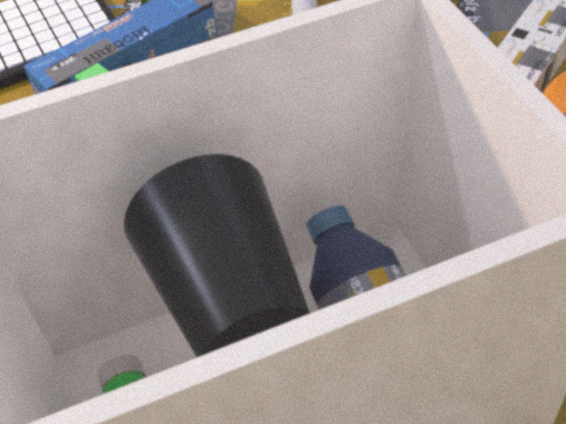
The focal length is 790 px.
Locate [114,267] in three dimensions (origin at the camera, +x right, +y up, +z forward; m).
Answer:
(-0.113, -0.037, 0.524)

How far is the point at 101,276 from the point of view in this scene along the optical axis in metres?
0.525

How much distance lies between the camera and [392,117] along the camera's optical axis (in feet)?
1.739

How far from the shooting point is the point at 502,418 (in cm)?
46.5

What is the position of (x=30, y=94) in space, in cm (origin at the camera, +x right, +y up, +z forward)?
(-24.6, 11.5, 76.4)

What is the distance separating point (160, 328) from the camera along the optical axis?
1.888 feet

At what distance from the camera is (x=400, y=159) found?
56.4 centimetres

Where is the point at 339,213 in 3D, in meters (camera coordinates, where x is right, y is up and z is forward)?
(0.037, -0.001, 0.514)

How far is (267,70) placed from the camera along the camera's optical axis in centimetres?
45.8

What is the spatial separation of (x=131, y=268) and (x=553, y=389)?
0.914 feet

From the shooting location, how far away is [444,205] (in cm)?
52.5

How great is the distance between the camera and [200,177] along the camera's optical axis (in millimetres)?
418

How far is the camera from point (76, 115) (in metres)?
0.426
